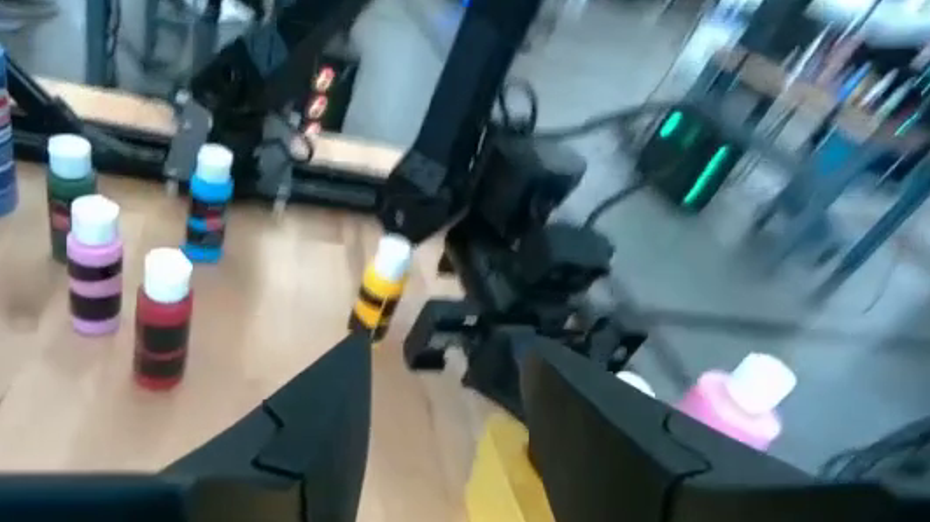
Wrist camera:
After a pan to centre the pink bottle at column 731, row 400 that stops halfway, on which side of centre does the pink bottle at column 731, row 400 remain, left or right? right
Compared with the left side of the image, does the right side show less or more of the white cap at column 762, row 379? more
